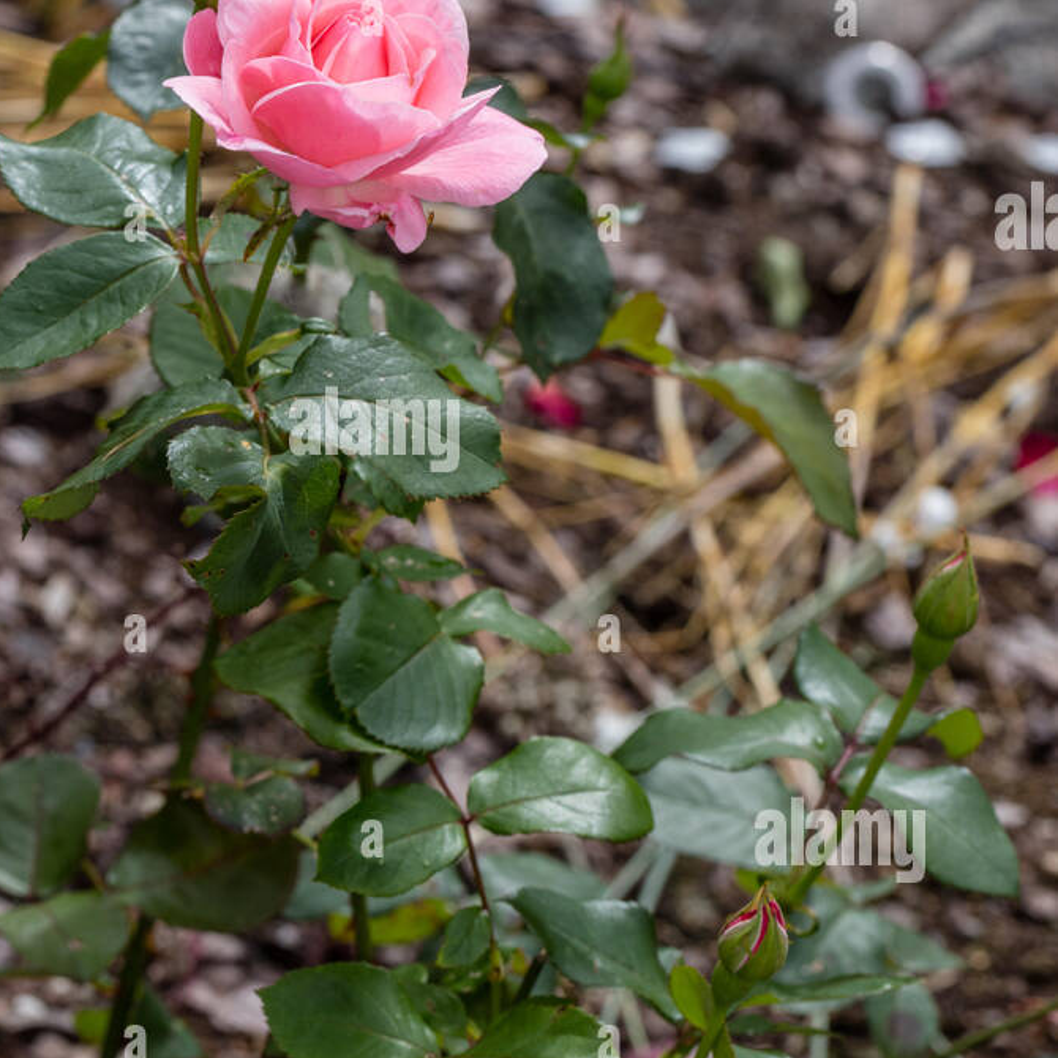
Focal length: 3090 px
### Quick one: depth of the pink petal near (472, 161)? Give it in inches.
27 inches

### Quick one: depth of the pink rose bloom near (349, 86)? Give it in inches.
27 inches

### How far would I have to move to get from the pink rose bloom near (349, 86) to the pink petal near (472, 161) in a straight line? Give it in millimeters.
36 millimeters

